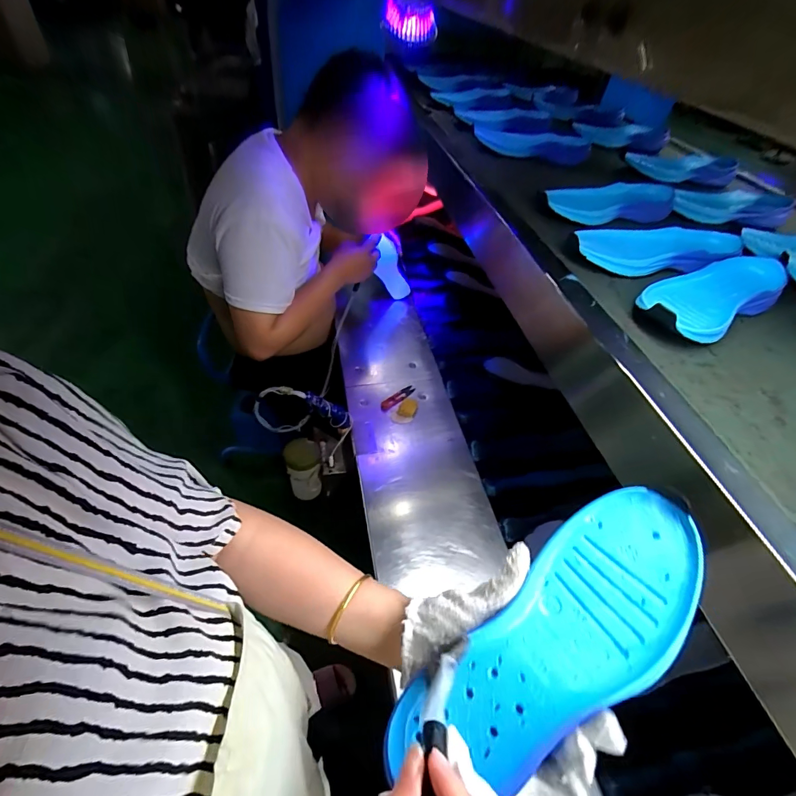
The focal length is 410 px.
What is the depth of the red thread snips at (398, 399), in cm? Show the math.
Edges: (380, 408), (413, 387)
Physical size ≈ 9.0 cm
Apparent size = √((413 − 380)² + (408 − 387)²) = 39 px
Distance from the camera = focal length × physical size / apparent size = 410 × 9.0 / 39 = 94.6 cm
